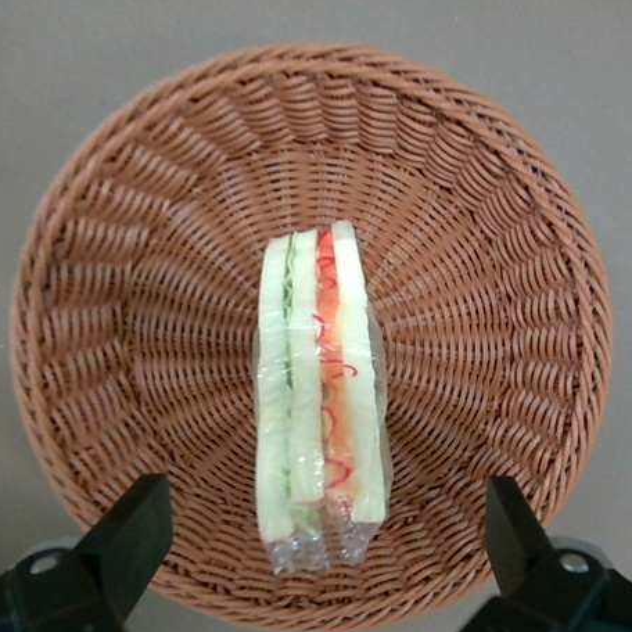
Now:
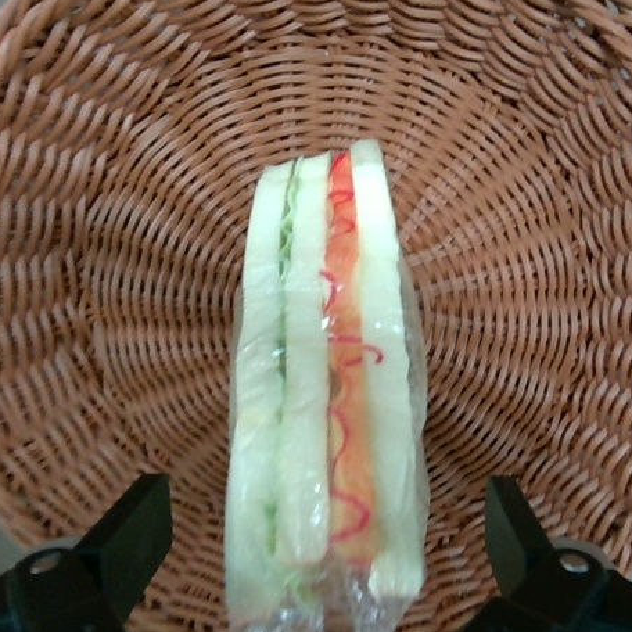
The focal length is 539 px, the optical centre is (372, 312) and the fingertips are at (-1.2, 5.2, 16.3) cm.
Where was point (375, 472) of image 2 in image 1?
[353, 445]
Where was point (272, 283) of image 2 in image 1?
[279, 324]
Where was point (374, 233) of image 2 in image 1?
[350, 288]
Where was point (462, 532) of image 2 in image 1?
[422, 513]
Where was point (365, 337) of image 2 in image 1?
[345, 359]
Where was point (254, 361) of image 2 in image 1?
[270, 376]
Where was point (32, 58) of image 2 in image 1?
[107, 169]
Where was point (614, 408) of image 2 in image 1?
[529, 410]
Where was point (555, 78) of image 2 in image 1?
[474, 176]
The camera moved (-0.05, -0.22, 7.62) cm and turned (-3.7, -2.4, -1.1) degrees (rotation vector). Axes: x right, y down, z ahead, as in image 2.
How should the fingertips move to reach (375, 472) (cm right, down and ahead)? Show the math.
In image 1: (353, 445)
Lens distortion: small
Without the rotation = (353, 445) rotated by (3.7, 2.4, 1.1) degrees = (374, 408)
Disparity in y = 408 − 472 = -64 px
Pixels from centre = 408 − 312 = 96 px
Depth = (focal length × move down − pixels from centre × move ahead) ÷ disparity = (539 × (-0.22) − 96 × 7.62) ÷ (-64) = (-118.58 − 731.52) ÷ (-64) = -850.1 ÷ (-64) = 13.3 cm
Right of the camera = (x − centre x) × depth ÷ focal length = (375 − 372) × 13.3 ÷ 539 = 0.1 cm
Down from the camera = (y − centre y) × depth ÷ focal length = (472 − 312) × 13.3 ÷ 539 = 3.9 cm
Offset = (right, down, depth) − fingertips = (0.1, 3.9, 13.3) − (-1.2, 5.2, 16.3) = (1.3, -1.3, -3.0) cm
Between the fingers? maybe
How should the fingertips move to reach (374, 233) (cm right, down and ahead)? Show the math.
In image 1: (350, 288)
Lens distortion: small
Without the rotation = (350, 288) rotated by (3.7, 2.4, 1.1) degrees = (373, 253)
Disparity in y = 253 − 233 = 20 px
Pixels from centre = 253 − 312 = -59 px
Depth = (focal length × move down − pixels from centre × move ahead) ÷ disparity = (539 × (-0.22) − (-59) × 7.62) ÷ 20 = (-118.58 − (-449.58)) ÷ 20 = 331 ÷ 20 = 16.6 cm
Right of the camera = (x − centre x) × depth ÷ focal length = (374 − 372) × 16.6 ÷ 539 = 0.1 cm
Down from the camera = (y − centre y) × depth ÷ focal length = (233 − 312) × 16.6 ÷ 539 = -2.4 cm
Offset = (right, down, depth) − fingertips = (0.1, -2.4, 16.6) − (-1.2, 5.2, 16.3) = (1.3, -7.6, 0.3) cm
Between the fingers? no
